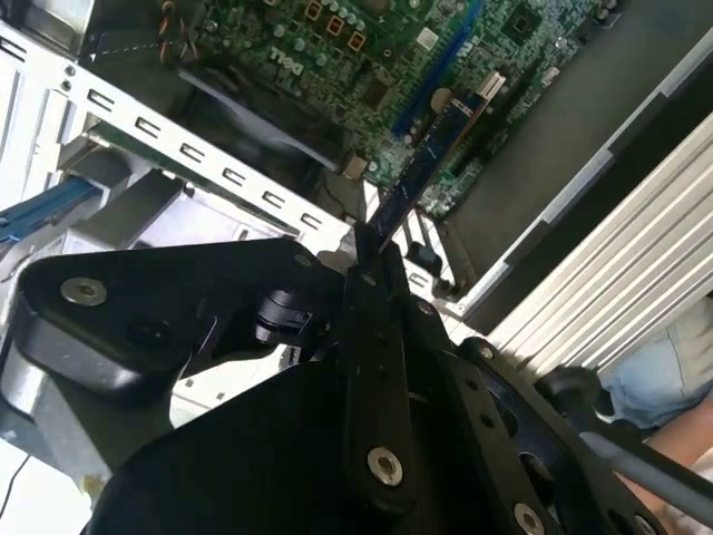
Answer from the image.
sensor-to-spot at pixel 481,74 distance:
0.34 m
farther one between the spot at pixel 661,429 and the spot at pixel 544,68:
The spot at pixel 661,429
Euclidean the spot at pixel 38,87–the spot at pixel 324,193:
0.17 m
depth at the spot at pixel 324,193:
0.26 m
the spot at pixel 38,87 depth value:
0.24 m
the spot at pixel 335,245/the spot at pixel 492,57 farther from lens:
The spot at pixel 492,57
